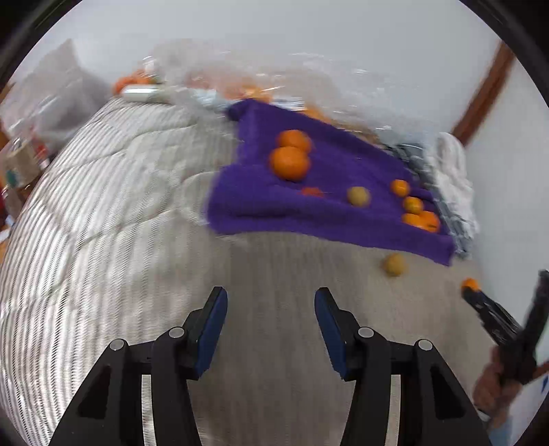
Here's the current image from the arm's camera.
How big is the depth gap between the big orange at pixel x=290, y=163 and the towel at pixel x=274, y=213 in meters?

Around 0.044 m.

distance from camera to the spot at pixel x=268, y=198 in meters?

Around 0.146 m.

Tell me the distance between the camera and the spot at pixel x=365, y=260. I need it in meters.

Around 0.199 m.

